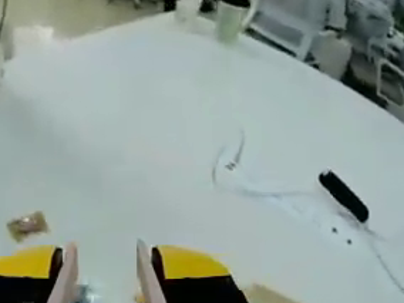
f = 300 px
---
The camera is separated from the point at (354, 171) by 548mm.
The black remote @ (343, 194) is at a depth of 473mm.
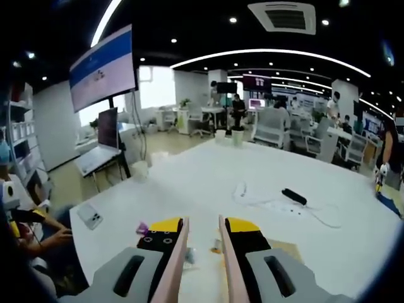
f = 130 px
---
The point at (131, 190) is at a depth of 507mm.
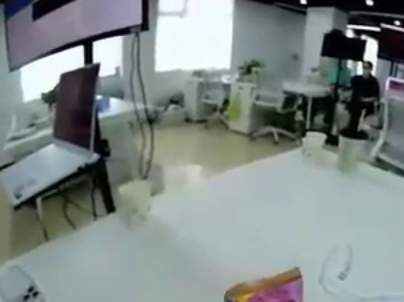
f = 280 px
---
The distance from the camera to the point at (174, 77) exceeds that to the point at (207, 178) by 4290mm.
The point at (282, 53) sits 6030mm from the camera.
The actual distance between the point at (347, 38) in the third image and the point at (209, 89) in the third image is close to 2278mm.
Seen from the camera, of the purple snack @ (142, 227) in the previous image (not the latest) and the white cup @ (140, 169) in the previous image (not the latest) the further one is the white cup.
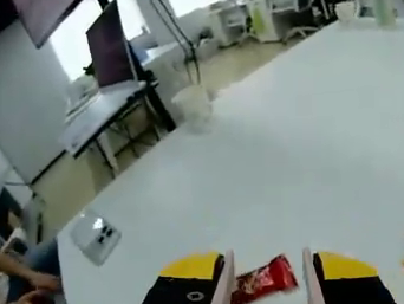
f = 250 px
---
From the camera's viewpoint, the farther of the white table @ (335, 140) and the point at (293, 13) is the point at (293, 13).
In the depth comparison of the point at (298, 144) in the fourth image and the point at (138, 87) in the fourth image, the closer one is the point at (298, 144) in the fourth image.
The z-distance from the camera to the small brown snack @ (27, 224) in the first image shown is 294mm.
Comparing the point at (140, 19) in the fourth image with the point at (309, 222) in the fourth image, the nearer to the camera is the point at (309, 222) in the fourth image.
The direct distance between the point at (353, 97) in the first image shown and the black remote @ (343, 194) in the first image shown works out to 465mm.
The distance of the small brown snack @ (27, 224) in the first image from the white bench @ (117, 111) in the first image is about 255mm.
